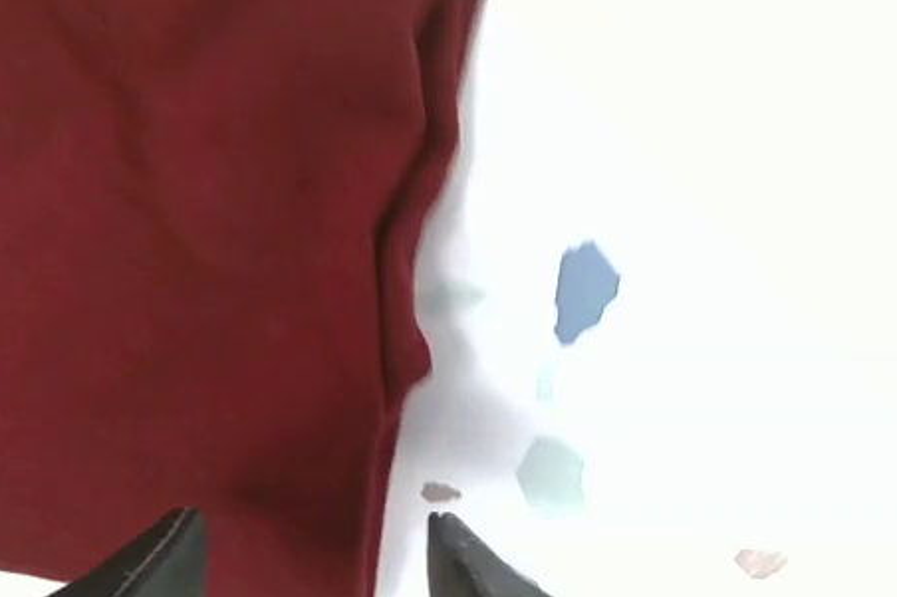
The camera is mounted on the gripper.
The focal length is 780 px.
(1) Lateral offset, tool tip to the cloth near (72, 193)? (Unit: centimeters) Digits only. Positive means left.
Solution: 5.3
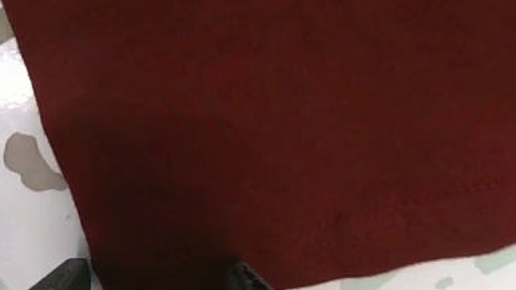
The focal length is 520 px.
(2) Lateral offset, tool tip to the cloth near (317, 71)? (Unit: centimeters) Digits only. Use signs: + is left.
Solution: -4.0
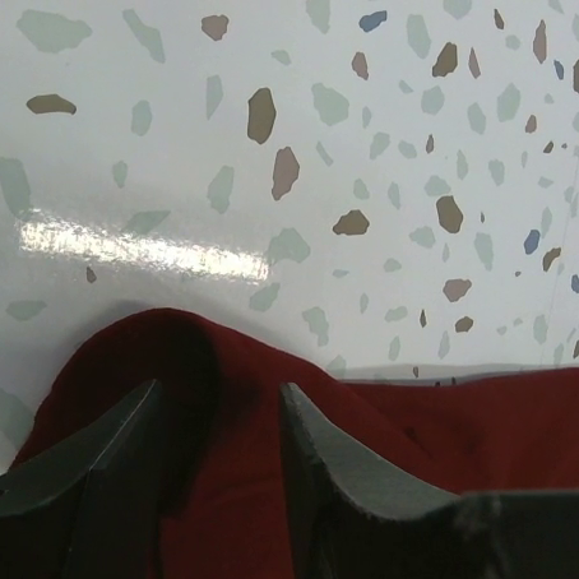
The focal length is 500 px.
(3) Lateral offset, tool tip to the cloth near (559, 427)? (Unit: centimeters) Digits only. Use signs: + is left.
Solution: -20.2
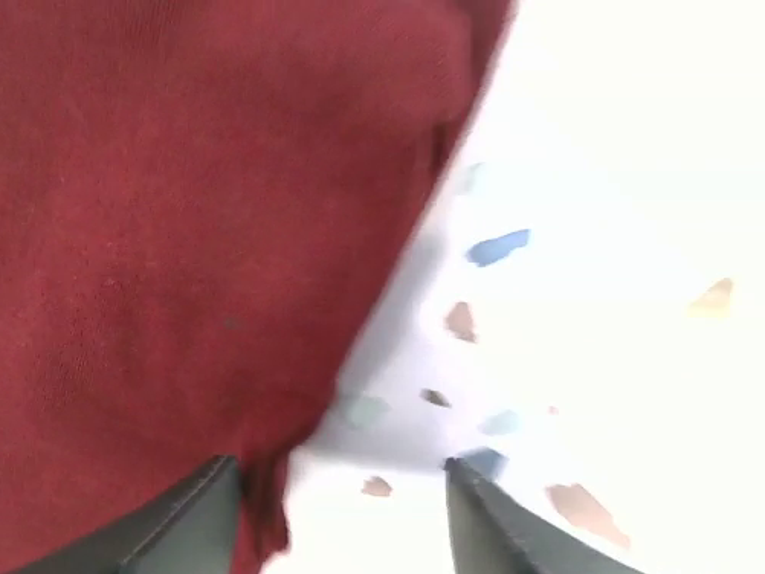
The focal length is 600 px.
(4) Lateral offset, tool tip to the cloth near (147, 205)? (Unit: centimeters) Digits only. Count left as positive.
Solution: 4.8
